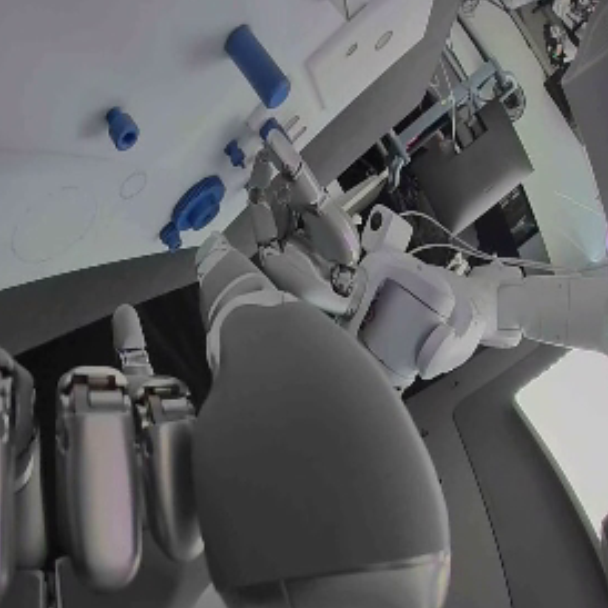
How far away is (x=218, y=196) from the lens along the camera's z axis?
0.287m

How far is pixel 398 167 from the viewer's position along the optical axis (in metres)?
1.445

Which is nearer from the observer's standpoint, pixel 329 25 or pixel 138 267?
pixel 329 25

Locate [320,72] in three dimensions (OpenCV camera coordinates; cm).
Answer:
(2.4, -16.1, 24.1)

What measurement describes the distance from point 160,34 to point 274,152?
155mm

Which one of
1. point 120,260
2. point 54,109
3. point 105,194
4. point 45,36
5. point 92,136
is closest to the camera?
point 45,36

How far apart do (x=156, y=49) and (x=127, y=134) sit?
0.034 metres

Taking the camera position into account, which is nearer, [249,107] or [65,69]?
[65,69]

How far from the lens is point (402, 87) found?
1.593 ft

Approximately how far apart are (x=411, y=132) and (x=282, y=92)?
143.8 centimetres

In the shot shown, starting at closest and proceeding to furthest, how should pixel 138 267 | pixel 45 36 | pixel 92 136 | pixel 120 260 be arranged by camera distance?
1. pixel 45 36
2. pixel 92 136
3. pixel 120 260
4. pixel 138 267

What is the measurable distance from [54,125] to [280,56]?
16.2 cm

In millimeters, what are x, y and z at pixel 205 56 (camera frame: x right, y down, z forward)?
(-42, -103, 130)

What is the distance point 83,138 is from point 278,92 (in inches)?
3.72

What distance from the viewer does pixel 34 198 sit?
0.113 meters

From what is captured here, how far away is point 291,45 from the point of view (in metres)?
0.194

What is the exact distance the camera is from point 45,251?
15.0 cm

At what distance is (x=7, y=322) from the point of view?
0.547ft

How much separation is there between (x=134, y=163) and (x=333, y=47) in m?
0.177

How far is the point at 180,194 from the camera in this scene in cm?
25.3

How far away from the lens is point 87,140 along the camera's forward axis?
10.8 cm

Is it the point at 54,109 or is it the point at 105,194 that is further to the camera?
the point at 105,194

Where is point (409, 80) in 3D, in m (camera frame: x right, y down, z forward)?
(0.202, -0.307, 0.479)
